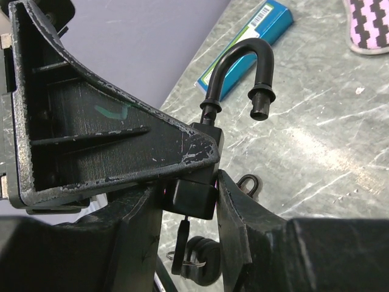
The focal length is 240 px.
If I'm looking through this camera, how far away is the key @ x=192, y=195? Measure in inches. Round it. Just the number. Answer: 5
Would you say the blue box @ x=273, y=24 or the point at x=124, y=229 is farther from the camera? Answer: blue box @ x=273, y=24
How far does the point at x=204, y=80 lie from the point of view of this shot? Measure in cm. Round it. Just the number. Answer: 44
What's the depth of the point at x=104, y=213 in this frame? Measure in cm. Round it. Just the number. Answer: 8
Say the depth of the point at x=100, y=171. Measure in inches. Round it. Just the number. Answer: 4
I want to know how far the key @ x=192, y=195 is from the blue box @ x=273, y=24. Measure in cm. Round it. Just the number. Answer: 37
